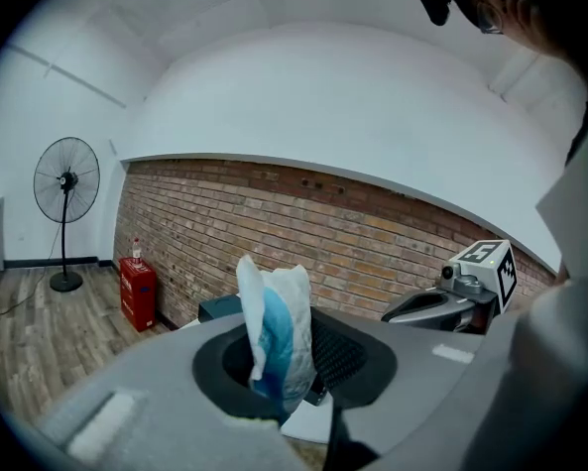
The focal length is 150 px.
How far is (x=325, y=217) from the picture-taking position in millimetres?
749

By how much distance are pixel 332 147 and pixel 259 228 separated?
55.2cm

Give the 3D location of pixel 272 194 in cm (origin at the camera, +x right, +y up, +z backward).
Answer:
(-12.0, 22.6, -80.5)

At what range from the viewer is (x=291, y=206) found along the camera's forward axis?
2.568 ft

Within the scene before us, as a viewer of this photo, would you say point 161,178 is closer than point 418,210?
No

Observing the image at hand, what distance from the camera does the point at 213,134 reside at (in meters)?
0.737

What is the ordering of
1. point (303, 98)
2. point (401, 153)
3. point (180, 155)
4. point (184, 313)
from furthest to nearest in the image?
point (184, 313), point (180, 155), point (303, 98), point (401, 153)

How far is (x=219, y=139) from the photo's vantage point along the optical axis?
0.727 m

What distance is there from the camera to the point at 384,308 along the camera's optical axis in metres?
0.676

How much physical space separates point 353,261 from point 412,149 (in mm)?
616

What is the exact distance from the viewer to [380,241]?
69.5cm

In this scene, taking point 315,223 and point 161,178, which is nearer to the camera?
point 315,223

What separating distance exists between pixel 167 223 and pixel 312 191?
1126 millimetres

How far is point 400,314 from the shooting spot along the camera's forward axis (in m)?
0.133

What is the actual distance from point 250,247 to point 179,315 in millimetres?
884

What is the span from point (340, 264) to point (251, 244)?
49.1 centimetres

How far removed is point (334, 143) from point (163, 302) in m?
1.692

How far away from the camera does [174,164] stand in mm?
976

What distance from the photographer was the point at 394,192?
68.4cm

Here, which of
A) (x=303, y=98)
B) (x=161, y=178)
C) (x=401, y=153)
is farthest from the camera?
(x=161, y=178)

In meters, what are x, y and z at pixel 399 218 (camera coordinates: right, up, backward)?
(0.537, 0.087, -0.679)

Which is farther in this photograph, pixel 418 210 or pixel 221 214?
pixel 221 214

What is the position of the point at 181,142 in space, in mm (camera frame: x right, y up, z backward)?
(-776, 659, -791)
